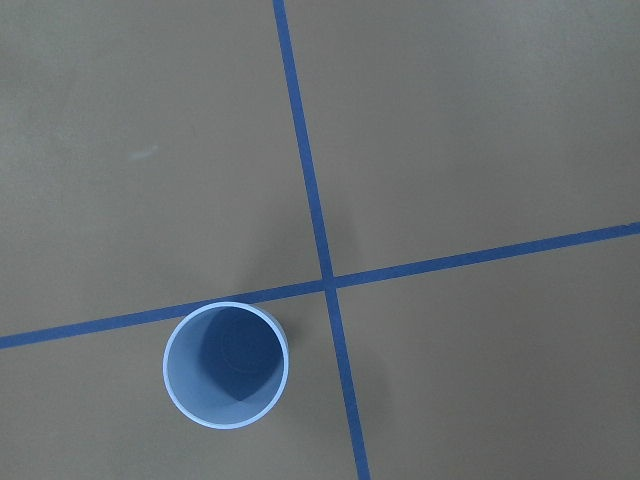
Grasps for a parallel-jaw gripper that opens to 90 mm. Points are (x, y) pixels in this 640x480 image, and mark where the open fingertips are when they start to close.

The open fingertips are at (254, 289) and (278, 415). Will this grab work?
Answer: Yes

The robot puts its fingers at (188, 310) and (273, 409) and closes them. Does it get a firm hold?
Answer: Yes

